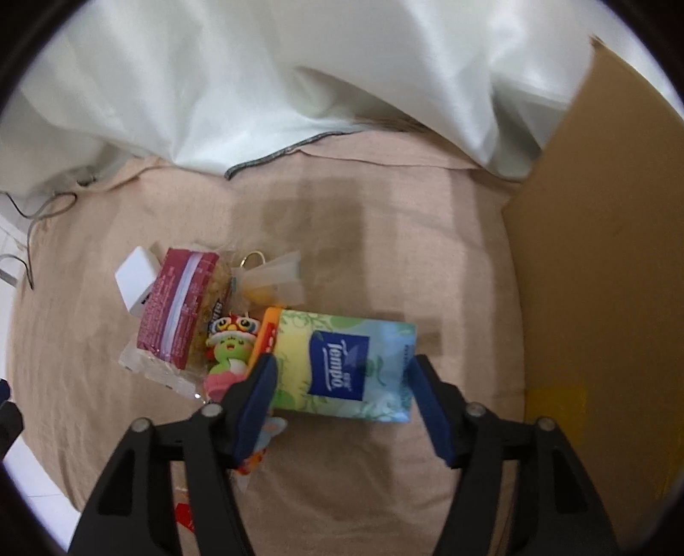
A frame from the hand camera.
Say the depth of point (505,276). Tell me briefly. That's 0.159 m.
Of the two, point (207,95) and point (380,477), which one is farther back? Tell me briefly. Point (207,95).
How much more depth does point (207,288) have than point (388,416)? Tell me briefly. Just about 0.022 m.
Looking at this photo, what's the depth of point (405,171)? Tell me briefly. The camera is 0.191 m from point (405,171).
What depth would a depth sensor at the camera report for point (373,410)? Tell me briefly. It's about 0.116 m away.
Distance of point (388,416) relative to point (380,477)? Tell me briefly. The distance is about 0.047 m.
